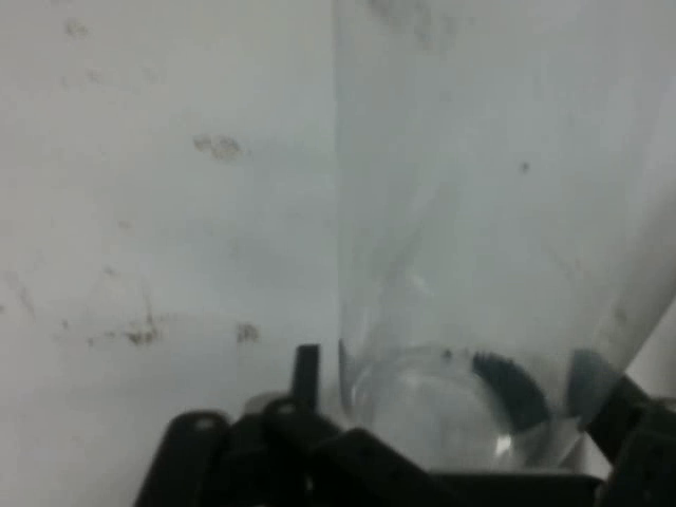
What's the range from the camera to pixel 219,202? I need it in meters. Answer in JSON.
Answer: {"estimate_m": 0.254}
Depth estimate for pixel 37,19, please. I need it in meters. Answer in JSON.
Answer: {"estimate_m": 0.337}
How far does pixel 233,21 lie from the point of view of this shot? I need it in meters. Answer in JSON.
Answer: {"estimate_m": 0.336}
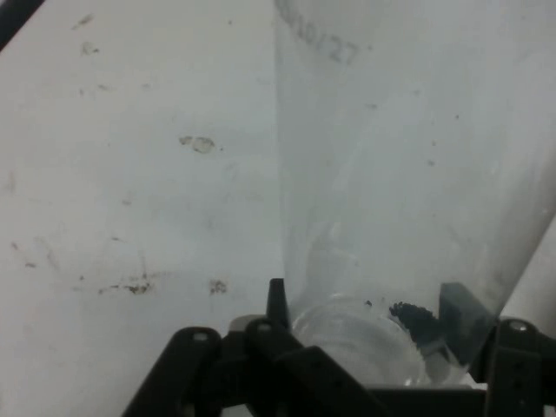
What's the range from the camera to pixel 121,279? I need it in meters. Answer in JSON.
Answer: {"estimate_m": 0.239}
Depth estimate for pixel 12,89, please. I need it in meters. Answer in JSON.
Answer: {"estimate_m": 0.327}
How far does pixel 539,312 lie from the point of view of this shot? I need it in meters. Answer in JSON.
Answer: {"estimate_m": 0.225}
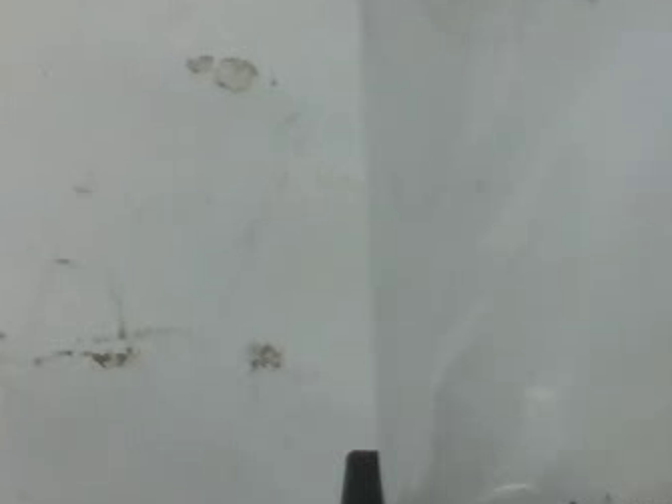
What's the range from the camera to pixel 127,37? I need it in meters. Answer in JSON.
Answer: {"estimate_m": 0.346}
Depth estimate for pixel 215,147, please. I need it in meters. Answer in JSON.
Answer: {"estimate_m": 0.318}
How far does pixel 53,402 lie from the point of view of this shot? I need it in meters. Answer in JSON.
Answer: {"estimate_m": 0.271}
